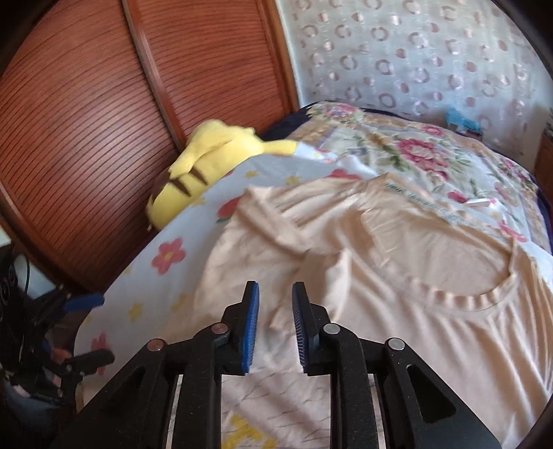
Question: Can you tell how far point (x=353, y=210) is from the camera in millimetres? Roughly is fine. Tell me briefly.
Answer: The camera depth at point (x=353, y=210) is 180 mm.

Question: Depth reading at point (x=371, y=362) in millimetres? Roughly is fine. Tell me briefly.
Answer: The camera sees point (x=371, y=362) at a depth of 62 mm.

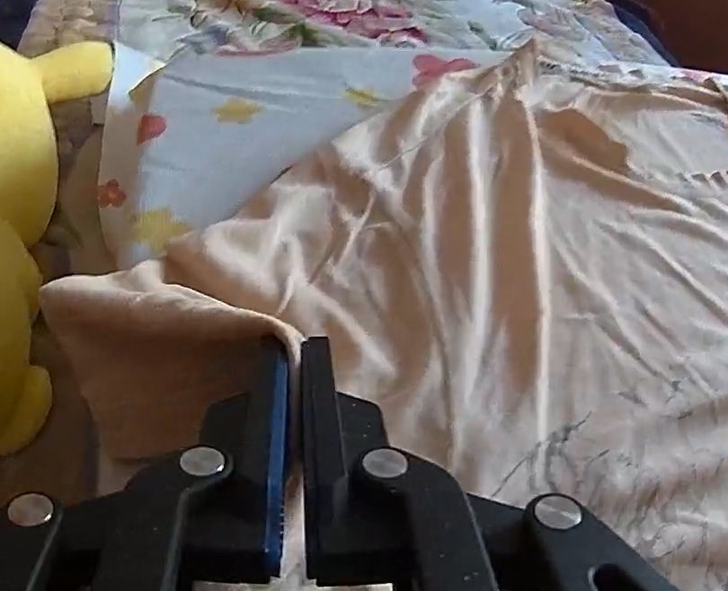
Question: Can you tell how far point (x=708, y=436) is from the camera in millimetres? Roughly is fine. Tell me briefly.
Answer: The camera depth at point (x=708, y=436) is 184 mm.

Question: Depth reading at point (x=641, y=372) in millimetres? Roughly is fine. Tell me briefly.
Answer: The camera sees point (x=641, y=372) at a depth of 197 mm.

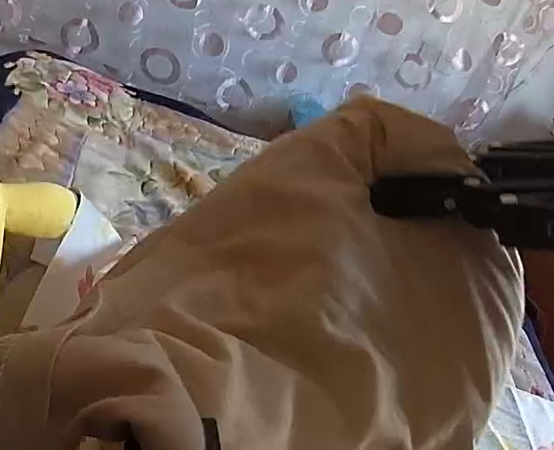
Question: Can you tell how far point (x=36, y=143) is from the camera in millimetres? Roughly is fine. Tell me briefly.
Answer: The camera depth at point (x=36, y=143) is 803 mm.

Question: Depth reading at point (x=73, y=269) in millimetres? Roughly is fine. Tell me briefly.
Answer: The camera sees point (x=73, y=269) at a depth of 506 mm.

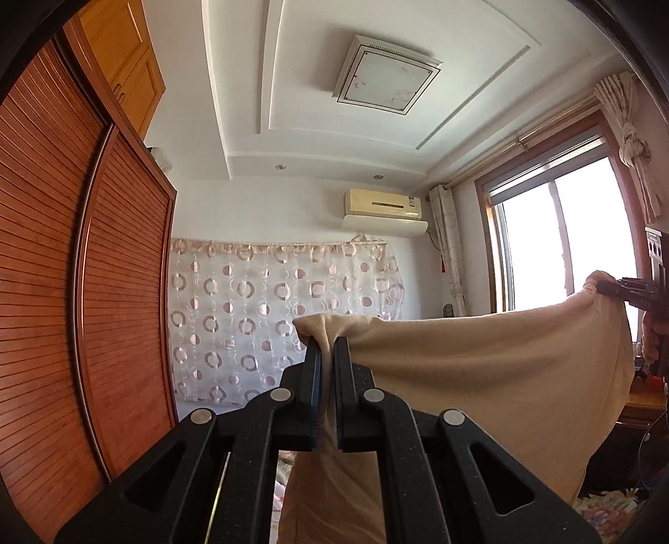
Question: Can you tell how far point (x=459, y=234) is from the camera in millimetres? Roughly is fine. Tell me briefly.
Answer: The camera depth at point (x=459, y=234) is 2282 mm.

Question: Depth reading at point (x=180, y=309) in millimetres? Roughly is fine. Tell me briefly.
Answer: The camera sees point (x=180, y=309) at a depth of 1933 mm.

